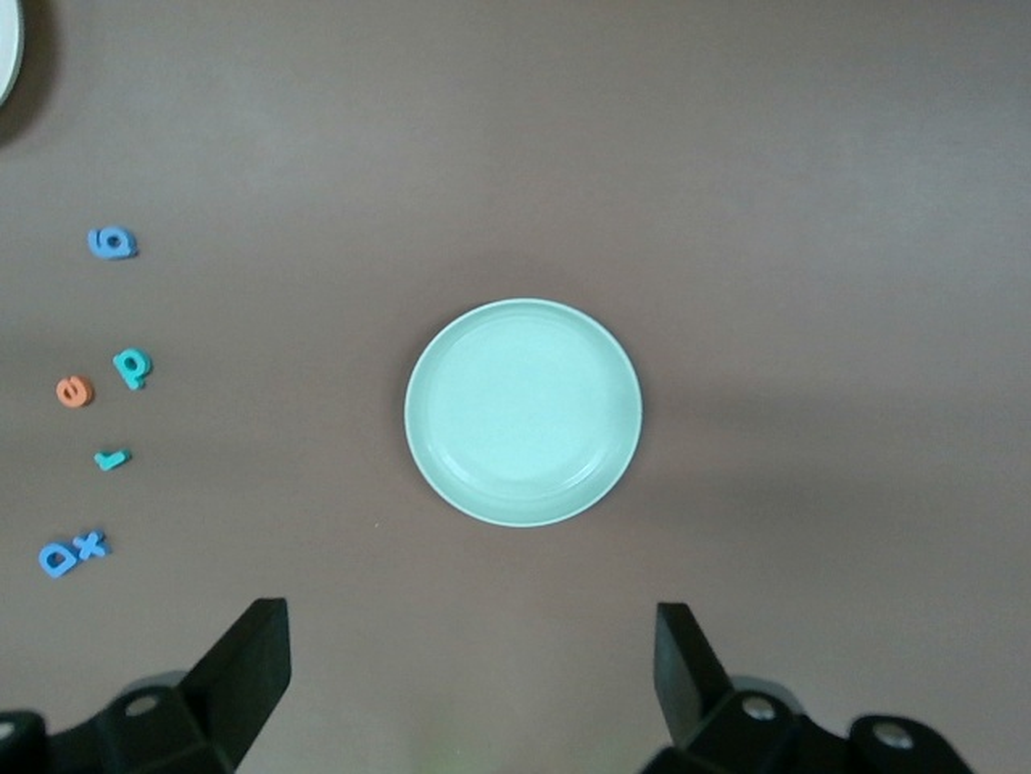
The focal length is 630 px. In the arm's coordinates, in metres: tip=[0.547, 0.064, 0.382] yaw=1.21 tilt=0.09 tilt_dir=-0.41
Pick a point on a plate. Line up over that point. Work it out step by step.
Plate: at (524, 394)
Spot straight below the gripper: (504, 371)
Gap right in the image ≈ 0.016 m
Gap up in the image ≈ -0.021 m
Image right, in the arm's axes = (cos(yaw), sin(yaw)) = (cos(1.21), sin(1.21)) = (0.353, 0.936)
Image up, in the arm's axes = (-sin(yaw), cos(yaw)) = (-0.936, 0.353)
Move = gap right × image right + gap up × image up = 0.016 × (0.353, 0.936) + (-0.021) × (-0.936, 0.353) = (0.025, 0.008) m
Target = tip + move = (0.547, 0.064) + (0.025, 0.008) = (0.572, 0.072) m
Distance to move = √(0.025² + 0.008²) = 0.026 m
Already lined up (within 0.02 m)? 0.026 ≥ 0.02, so no
